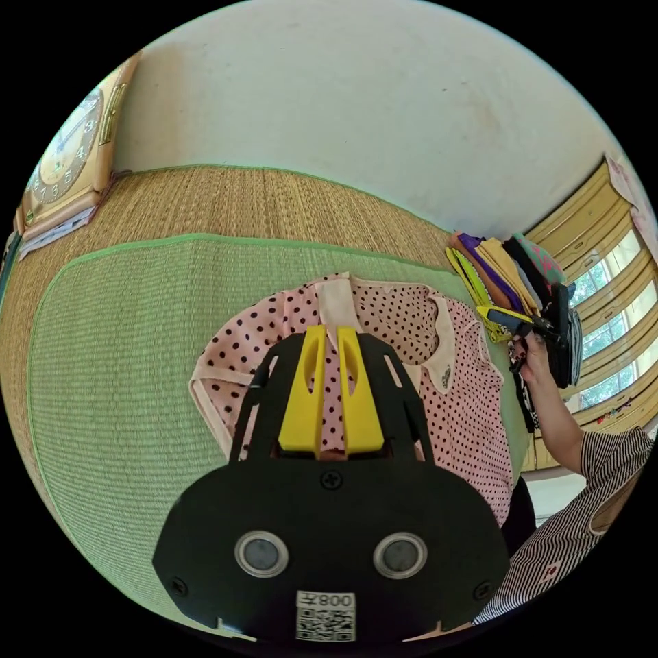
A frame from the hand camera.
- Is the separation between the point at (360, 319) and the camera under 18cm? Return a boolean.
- False
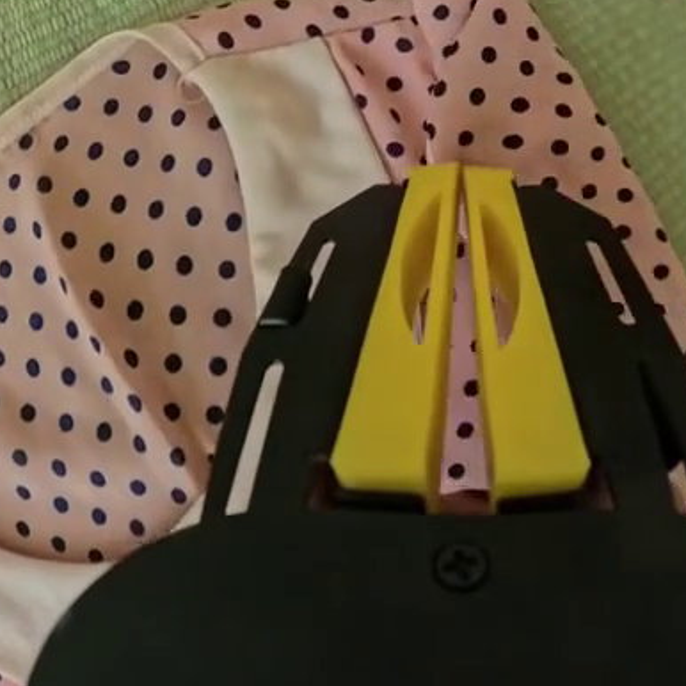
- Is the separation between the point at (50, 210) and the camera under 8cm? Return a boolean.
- False
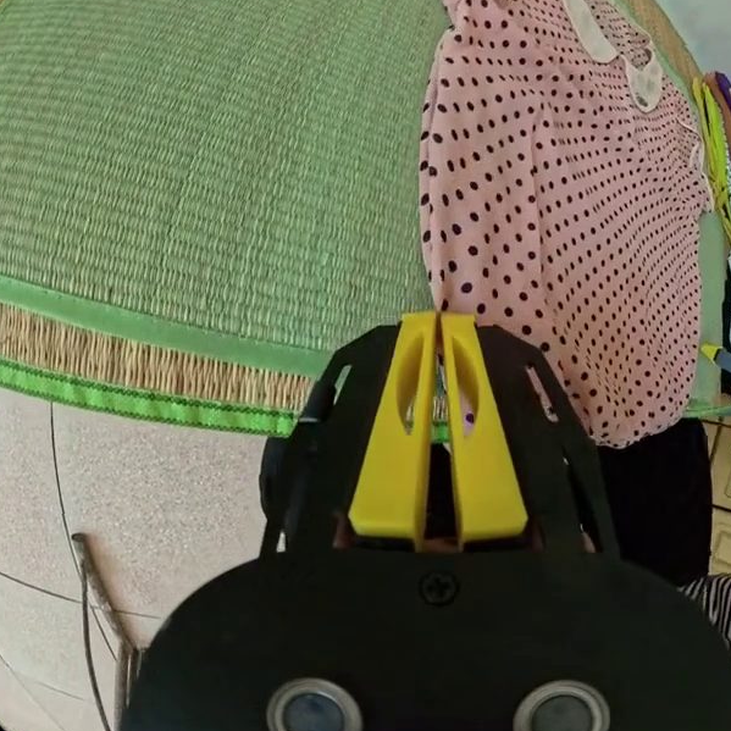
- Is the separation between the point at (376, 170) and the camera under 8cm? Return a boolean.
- False
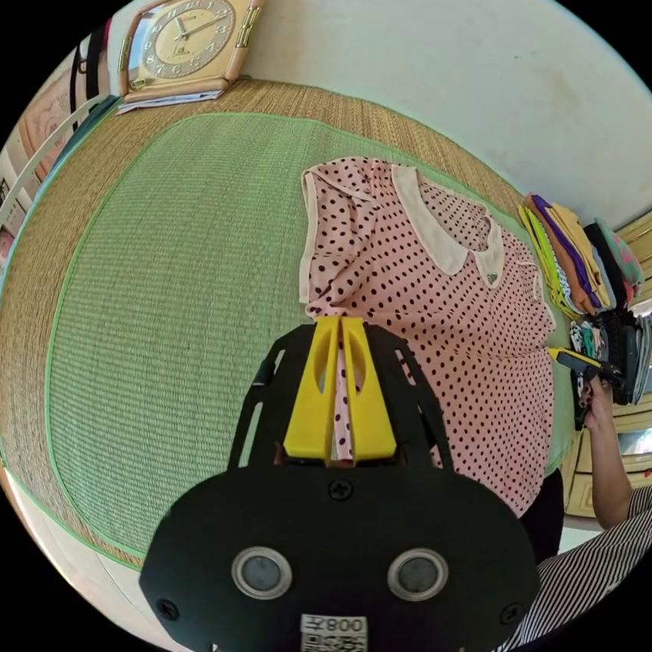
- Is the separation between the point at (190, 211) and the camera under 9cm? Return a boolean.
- False
